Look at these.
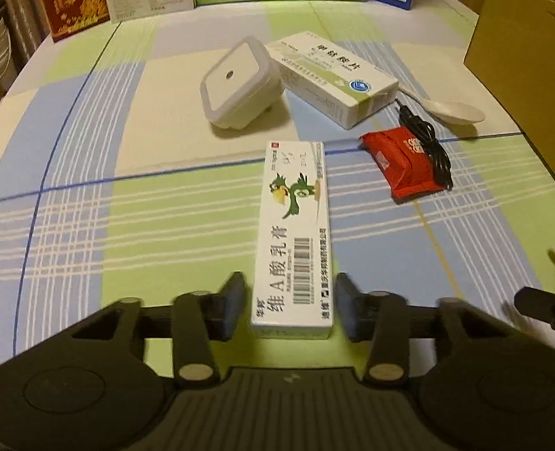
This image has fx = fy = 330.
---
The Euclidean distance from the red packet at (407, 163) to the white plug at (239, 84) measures 13.3 centimetres.
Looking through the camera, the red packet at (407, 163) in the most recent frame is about 21.2 centimetres away.
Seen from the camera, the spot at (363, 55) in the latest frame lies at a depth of 31.9 centimetres.
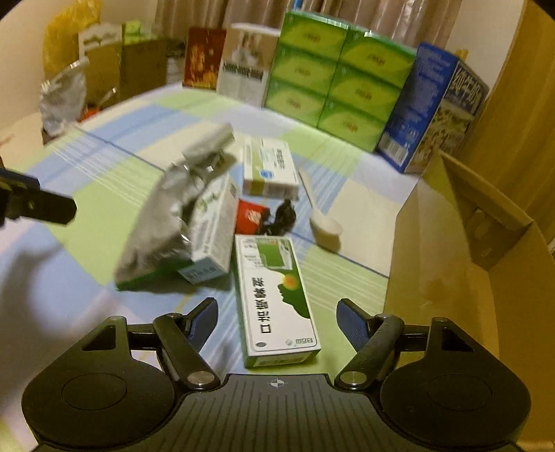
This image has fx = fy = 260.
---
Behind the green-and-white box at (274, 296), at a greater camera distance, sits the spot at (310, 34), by 18.4 centimetres.
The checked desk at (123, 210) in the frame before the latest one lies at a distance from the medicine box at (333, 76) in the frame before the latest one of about 19.8 centimetres.
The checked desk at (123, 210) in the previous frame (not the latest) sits 20.9 centimetres from the camera.
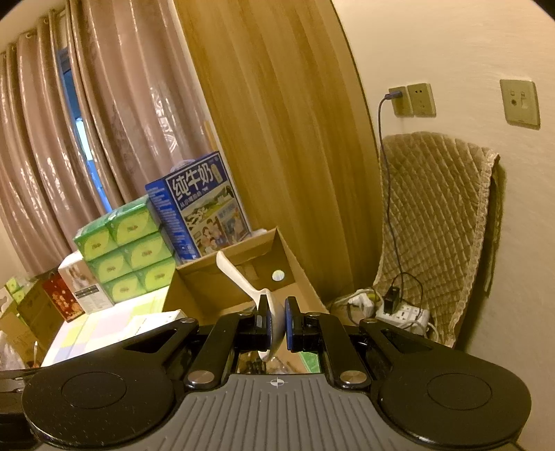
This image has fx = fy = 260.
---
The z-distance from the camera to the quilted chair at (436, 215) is 56.6 centimetres.
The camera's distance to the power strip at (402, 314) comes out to 64.7 centimetres.
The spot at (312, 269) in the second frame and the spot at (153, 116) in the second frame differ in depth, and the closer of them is the spot at (312, 269) in the second frame.
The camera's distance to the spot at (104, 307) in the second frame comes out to 18.2 centimetres.
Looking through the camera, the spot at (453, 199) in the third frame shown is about 49.4 centimetres away.
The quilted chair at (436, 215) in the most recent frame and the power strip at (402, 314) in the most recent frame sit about 28.6 centimetres from each other.
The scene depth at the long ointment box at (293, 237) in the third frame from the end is 16.0 centimetres.
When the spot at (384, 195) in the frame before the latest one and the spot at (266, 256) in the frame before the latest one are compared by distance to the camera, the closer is the spot at (266, 256) in the frame before the latest one.
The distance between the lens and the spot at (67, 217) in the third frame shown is 133.2 centimetres.
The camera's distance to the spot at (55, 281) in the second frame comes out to 17.9 centimetres.
